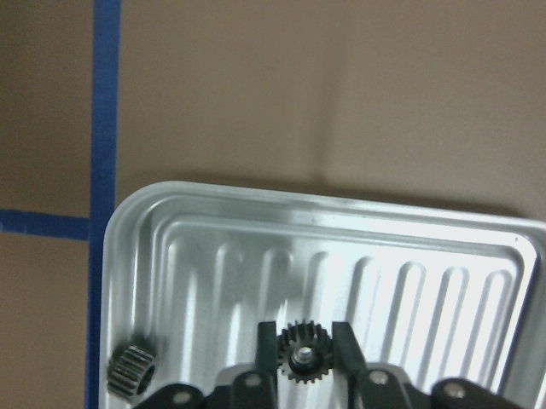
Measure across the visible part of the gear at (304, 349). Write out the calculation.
Physical size ~ 2.2 cm
Edge pixels: (303, 320), (307, 382)
Size in pixels = sqrt((307 - 303)**2 + (382 - 320)**2) = 62 px
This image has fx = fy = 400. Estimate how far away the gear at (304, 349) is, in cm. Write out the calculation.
Depth = focal length * physical size / size in pixels = 400 * 2.2 / 62 = 14.2 cm
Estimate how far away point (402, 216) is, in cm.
16.9
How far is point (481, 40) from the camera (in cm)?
15.5
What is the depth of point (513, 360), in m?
0.190
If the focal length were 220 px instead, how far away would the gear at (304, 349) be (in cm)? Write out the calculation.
Depth = focal length * physical size / size in pixels = 220 * 2.2 / 62 = 7.8 cm
